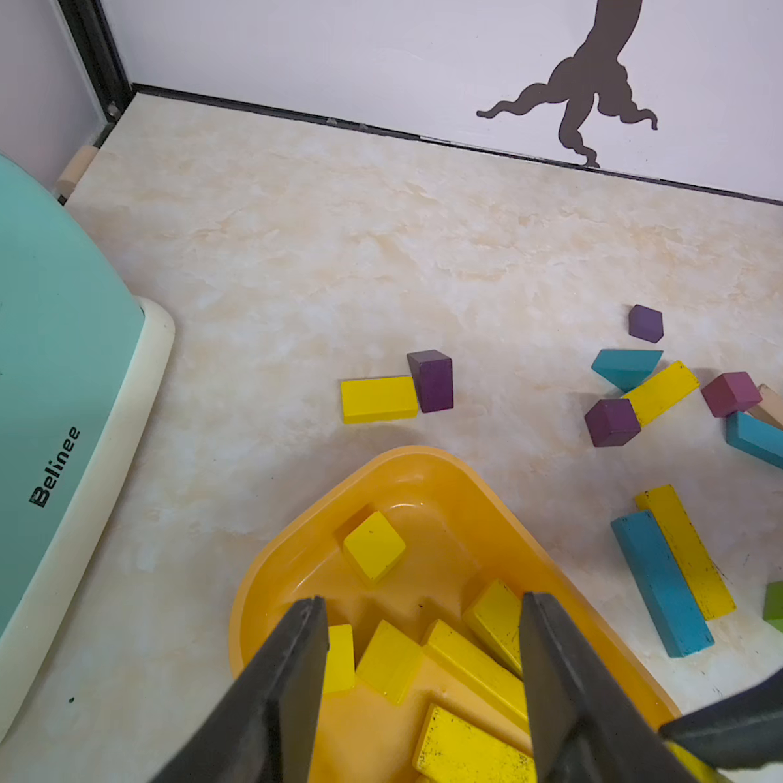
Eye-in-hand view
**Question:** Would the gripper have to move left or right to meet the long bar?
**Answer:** Right

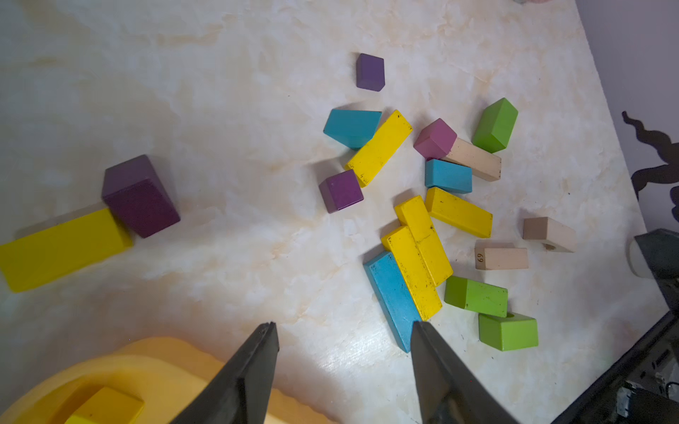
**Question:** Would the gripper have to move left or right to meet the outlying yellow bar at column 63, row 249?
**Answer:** Left

